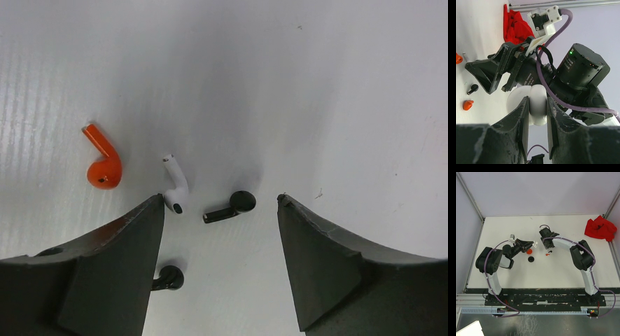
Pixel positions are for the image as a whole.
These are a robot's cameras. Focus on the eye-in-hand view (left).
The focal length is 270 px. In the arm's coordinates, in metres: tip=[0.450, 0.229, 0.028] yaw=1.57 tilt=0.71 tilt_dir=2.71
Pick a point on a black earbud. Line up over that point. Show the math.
Black earbud: pixel (243, 202)
Going straight down, the gripper lands at: (212, 192)
Offset right in the image ≈ 0.016 m
Offset up in the image ≈ -0.005 m
Image right, in the arm's axes = (cos(yaw), sin(yaw)) = (cos(1.57), sin(1.57)) = (0.001, 1.000)
Image up, in the arm's axes = (-sin(yaw), cos(yaw)) = (-1.000, 0.001)
Move = offset right * image right + offset up * image up = 0.016 * (0.001, 1.000) + (-0.005) * (-1.000, 0.001) = (0.005, 0.016) m
Goal = tip + move = (0.450, 0.229) + (0.005, 0.016) = (0.455, 0.245) m
Length of the move = sqrt(0.005^2 + 0.016^2) = 0.017 m
Already lined up (within 0.02 m)? 0.017 < 0.02, so yes
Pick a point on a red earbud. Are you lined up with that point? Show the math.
Red earbud: pixel (102, 166)
Going straight down, the gripper lands at: (212, 192)
Offset right in the image ≈ -0.058 m
Offset up in the image ≈ 0.023 m
Image right, in the arm's axes = (cos(yaw), sin(yaw)) = (cos(1.57), sin(1.57)) = (0.001, 1.000)
Image up, in the arm's axes = (-sin(yaw), cos(yaw)) = (-1.000, 0.001)
Move = offset right * image right + offset up * image up = -0.058 * (0.001, 1.000) + 0.023 * (-1.000, 0.001) = (-0.023, -0.058) m
Goal = tip + move = (0.450, 0.229) + (-0.023, -0.058) = (0.427, 0.171) m
Length of the move = sqrt((-0.023)^2 + (-0.058)^2) = 0.062 m
Lined up (within 0.02 m)? 0.062 >= 0.02, so no
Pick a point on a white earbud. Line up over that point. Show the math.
White earbud: pixel (175, 192)
Going straight down, the gripper lands at: (212, 192)
Offset right in the image ≈ -0.022 m
Offset up in the image ≈ 0.002 m
Image right, in the arm's axes = (cos(yaw), sin(yaw)) = (cos(1.57), sin(1.57)) = (0.001, 1.000)
Image up, in the arm's axes = (-sin(yaw), cos(yaw)) = (-1.000, 0.001)
Move = offset right * image right + offset up * image up = -0.022 * (0.001, 1.000) + 0.002 * (-1.000, 0.001) = (-0.002, -0.022) m
Goal = tip + move = (0.450, 0.229) + (-0.002, -0.022) = (0.448, 0.207) m
Length of the move = sqrt((-0.002)^2 + (-0.022)^2) = 0.022 m
Already lined up (within 0.02 m)? 0.022 >= 0.02, so no
